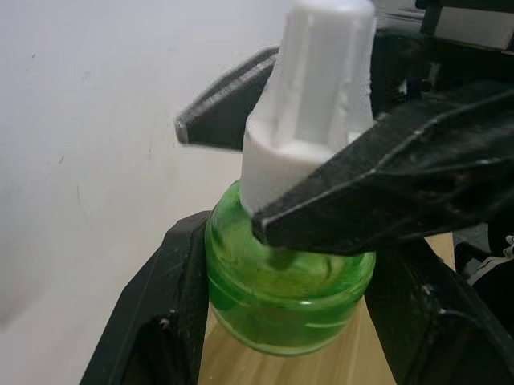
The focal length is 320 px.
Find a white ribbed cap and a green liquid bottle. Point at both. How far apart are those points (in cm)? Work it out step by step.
White ribbed cap: pixel (313, 108), depth ≈ 5.8 cm
Green liquid bottle: pixel (284, 301), depth ≈ 6.5 cm
Gap across the image ≈ 3.8 cm
Depth gap = 6.5 − 5.8 = 0.7 cm
Straight-line distance = √(gap across the image² + depth gap²) = √(3.8² + 0.7²) = 3.9 cm
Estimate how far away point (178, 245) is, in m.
0.070
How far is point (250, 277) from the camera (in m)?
0.066
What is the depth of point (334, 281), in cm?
6.5
